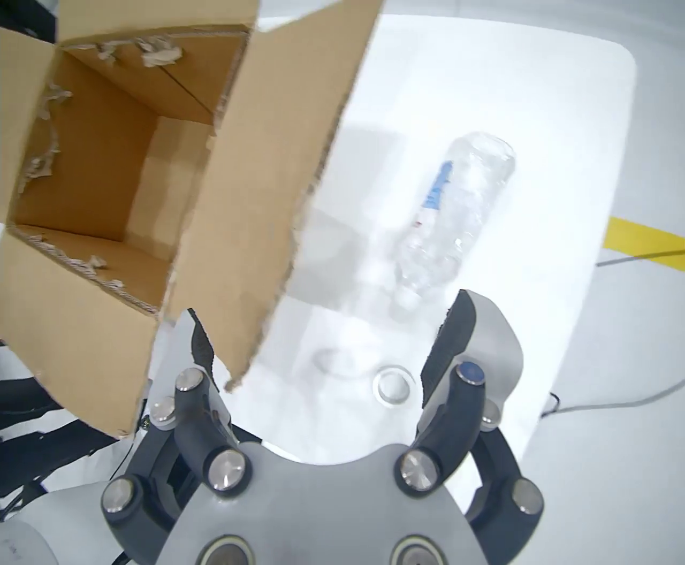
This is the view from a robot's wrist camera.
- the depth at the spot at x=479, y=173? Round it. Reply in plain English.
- 10 in.
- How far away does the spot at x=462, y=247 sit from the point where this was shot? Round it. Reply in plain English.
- I'd say 10 in.
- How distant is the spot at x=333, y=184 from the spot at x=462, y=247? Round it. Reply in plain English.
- Best guess: 7 in.
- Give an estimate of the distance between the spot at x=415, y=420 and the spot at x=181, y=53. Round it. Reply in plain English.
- Close to 18 in.
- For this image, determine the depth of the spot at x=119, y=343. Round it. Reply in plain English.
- Depth: 8 in.
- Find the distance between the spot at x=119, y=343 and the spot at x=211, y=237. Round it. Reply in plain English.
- Approximately 5 in.
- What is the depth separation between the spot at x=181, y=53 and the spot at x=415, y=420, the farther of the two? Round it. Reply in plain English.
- Just about 3 in.
